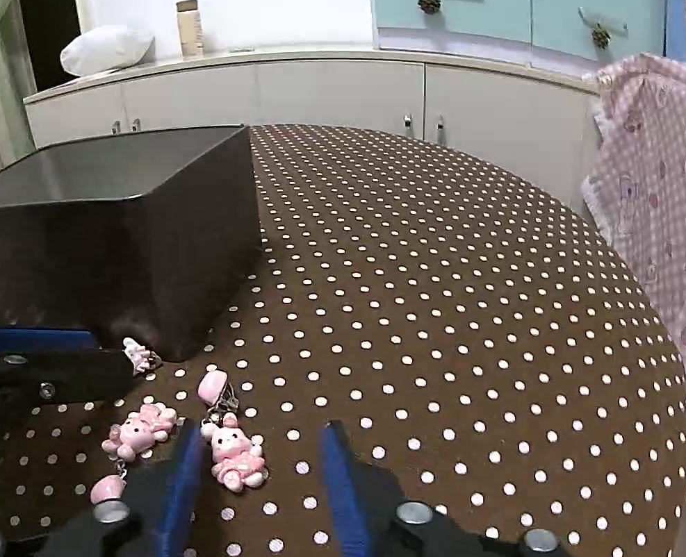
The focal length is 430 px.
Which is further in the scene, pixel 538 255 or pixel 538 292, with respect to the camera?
pixel 538 255

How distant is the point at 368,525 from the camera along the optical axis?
71mm

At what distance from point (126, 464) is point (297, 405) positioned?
59 millimetres

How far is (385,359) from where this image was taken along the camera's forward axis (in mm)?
156

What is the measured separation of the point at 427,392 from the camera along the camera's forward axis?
143mm

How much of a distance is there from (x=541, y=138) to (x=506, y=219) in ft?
2.419

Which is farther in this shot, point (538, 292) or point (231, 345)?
point (538, 292)

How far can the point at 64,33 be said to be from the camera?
1.622 m

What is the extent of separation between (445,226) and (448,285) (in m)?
0.062

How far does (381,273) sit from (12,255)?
0.542 feet

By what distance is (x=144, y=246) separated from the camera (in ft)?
0.410

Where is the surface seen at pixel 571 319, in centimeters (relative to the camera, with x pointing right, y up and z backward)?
(10.5, -1.5, -17.6)

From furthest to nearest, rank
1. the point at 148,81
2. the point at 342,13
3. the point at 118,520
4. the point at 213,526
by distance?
the point at 342,13
the point at 148,81
the point at 213,526
the point at 118,520

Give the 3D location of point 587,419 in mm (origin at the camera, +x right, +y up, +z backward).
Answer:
(90, -46, -130)

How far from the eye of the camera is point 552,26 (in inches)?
30.97

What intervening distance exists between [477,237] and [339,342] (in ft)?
0.389

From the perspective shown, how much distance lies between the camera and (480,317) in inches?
7.01

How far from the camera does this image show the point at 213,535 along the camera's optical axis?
97 millimetres

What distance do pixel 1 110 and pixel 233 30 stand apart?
4.610ft

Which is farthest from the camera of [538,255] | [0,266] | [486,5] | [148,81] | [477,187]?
[148,81]

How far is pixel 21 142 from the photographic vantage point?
1.776m

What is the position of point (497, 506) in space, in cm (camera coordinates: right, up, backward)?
(4.8, -6.3, -10.7)

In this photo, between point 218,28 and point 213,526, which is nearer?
point 213,526
